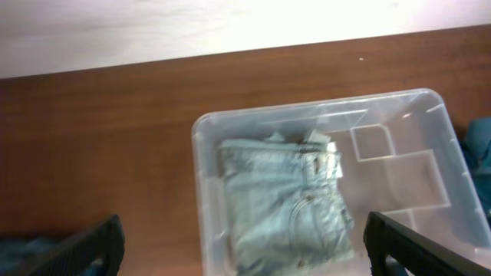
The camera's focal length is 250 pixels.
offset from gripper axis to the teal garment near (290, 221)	Right by 2.9 inches, then down by 9.3 inches.
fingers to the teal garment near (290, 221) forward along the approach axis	9.5 inches.
